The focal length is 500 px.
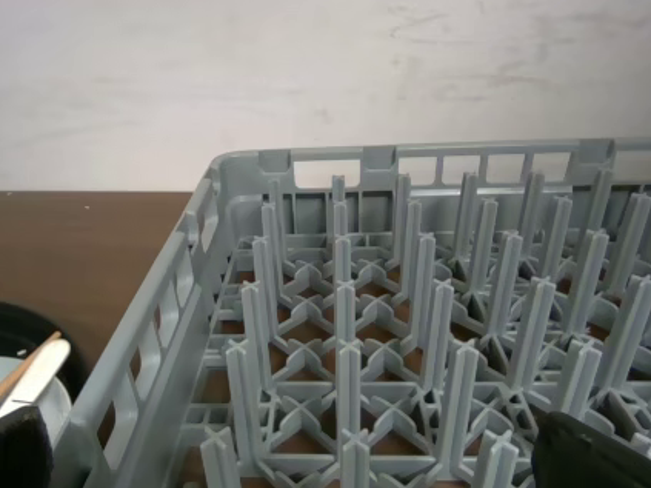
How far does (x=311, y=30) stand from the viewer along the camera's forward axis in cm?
55.1

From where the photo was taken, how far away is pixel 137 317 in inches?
9.44

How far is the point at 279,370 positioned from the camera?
1.093 feet

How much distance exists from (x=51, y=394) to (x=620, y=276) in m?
0.414

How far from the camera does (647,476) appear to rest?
0.234ft

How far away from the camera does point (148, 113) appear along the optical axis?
60.7 centimetres

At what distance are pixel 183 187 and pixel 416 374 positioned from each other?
43.9cm

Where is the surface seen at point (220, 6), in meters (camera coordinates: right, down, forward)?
(-0.116, -0.262, 0.546)

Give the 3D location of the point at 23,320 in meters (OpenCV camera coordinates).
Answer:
(-0.241, 0.062, 0.378)

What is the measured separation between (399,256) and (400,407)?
0.173 m

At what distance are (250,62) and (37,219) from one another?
32.3 centimetres

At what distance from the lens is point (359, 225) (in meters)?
0.487

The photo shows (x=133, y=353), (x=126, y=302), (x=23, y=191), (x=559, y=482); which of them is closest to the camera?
(x=559, y=482)

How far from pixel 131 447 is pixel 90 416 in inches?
1.60

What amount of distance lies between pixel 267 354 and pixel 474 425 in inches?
5.08

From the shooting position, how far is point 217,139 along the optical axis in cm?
61.6

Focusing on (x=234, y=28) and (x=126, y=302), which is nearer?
(x=126, y=302)

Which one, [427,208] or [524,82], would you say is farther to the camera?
[524,82]

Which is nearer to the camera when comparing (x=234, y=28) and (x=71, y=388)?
(x=71, y=388)

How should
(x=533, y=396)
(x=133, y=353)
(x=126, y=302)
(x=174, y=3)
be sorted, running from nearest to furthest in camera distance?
1. (x=133, y=353)
2. (x=533, y=396)
3. (x=126, y=302)
4. (x=174, y=3)

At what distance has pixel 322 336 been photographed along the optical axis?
0.366m

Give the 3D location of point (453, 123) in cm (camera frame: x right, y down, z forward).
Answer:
(14.5, -13.8, 58.8)

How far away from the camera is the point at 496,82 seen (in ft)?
1.849
